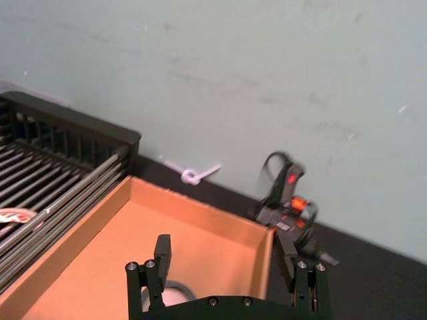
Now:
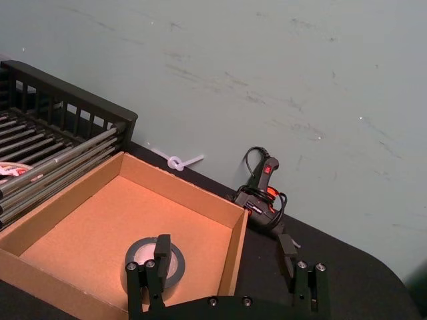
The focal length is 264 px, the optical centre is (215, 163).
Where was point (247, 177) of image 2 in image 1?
[270, 186]
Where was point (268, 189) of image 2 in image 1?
[294, 200]
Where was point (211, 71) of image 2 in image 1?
[217, 74]
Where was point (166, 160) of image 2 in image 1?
[179, 174]
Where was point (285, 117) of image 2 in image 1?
[306, 116]
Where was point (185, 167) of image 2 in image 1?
[201, 179]
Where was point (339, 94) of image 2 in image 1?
[371, 83]
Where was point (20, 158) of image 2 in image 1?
[26, 196]
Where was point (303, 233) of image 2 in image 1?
[339, 243]
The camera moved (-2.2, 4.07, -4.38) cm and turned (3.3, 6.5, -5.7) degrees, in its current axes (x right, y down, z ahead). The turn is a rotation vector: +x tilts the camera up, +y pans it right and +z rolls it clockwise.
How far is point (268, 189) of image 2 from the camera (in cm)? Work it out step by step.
Match in image 1: (294, 200)
Lens distortion: small
Without the rotation = (294, 200) rotated by (-3.3, -6.5, 5.7) degrees = (258, 221)
Shift in y = 221 - 189 = 32 px
Pixels from centre = 221 - 163 = 58 px
Depth = (focal length * move down - pixels from centre * move ahead) / shift = (264 * 4.07 - 58 * (-4.38)) / 32 = (1074.48 - (-254.04)) / 32 = 1328.52 / 32 = 41.5 cm
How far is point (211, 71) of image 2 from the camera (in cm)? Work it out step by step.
Match in image 1: (217, 74)
Lens distortion: small
Without the rotation = (217, 74) rotated by (-3.3, -6.5, 5.7) degrees = (195, 89)
Shift in y = 89 - 71 = 18 px
Pixels from centre = 89 - 163 = -74 px
Depth = (focal length * move down - pixels from centre * move ahead) / shift = (264 * 4.07 - (-74) * (-4.38)) / 18 = (1074.48 - 324.12) / 18 = 750.36 / 18 = 41.7 cm
